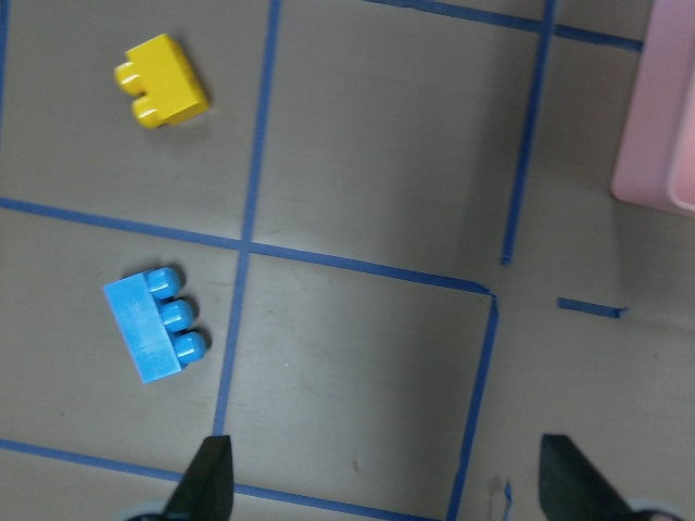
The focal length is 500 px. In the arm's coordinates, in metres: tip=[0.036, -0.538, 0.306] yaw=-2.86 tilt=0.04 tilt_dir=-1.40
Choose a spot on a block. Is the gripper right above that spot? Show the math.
Block: at (153, 320)
Where the gripper would land: (365, 299)
Error right in the picture ≈ -0.188 m
Error up in the picture ≈ -0.011 m
Picture right, in the arm's axes = (cos(yaw), sin(yaw)) = (cos(-2.86), sin(-2.86)) = (-0.961, -0.278)
Picture up, in the arm's axes = (-sin(yaw), cos(yaw)) = (0.278, -0.961)
Move = error right * picture right + error up * picture up = -0.188 * (-0.961, -0.278) + (-0.011) * (0.278, -0.961) = (0.178, 0.063) m
Goal = tip + move = (0.036, -0.538) + (0.178, 0.063) = (0.214, -0.475) m
Distance to move = sqrt(0.178^2 + 0.063^2) = 0.189 m
Lined up (within 0.02 m)? 0.189 >= 0.02, so no
